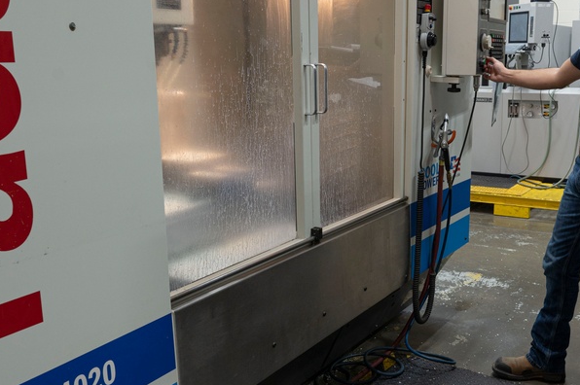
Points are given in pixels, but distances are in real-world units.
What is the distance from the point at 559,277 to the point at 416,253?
61 centimetres

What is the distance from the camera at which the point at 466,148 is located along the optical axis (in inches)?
120

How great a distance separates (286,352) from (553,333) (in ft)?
3.35

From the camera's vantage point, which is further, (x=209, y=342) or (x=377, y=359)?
(x=377, y=359)

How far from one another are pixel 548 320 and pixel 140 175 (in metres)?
1.65

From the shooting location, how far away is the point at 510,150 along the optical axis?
213 inches

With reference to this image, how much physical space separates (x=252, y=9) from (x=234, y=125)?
348 millimetres

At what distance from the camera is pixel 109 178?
1373 millimetres

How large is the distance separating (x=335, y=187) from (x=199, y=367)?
33.9 inches

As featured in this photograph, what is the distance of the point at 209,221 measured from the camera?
6.18 feet

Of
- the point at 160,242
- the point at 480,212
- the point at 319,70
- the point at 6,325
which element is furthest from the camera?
the point at 480,212

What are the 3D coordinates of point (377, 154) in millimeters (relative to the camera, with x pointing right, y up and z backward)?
(351, 154, -2571)

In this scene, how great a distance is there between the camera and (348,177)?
2.40 meters

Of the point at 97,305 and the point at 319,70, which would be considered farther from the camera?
the point at 319,70

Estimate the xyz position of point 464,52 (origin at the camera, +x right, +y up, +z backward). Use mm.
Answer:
(701, 561, -2531)

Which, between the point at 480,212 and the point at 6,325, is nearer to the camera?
the point at 6,325

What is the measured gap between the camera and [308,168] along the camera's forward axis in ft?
6.75

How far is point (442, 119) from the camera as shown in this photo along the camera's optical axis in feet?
9.15

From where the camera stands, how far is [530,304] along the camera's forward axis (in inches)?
124

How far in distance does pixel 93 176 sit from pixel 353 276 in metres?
1.24

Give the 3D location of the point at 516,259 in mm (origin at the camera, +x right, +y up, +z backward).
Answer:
(1370, -405, -3812)

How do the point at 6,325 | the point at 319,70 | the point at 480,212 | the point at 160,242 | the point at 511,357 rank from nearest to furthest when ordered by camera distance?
the point at 6,325 → the point at 160,242 → the point at 319,70 → the point at 511,357 → the point at 480,212

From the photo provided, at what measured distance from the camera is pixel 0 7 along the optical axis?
115 cm
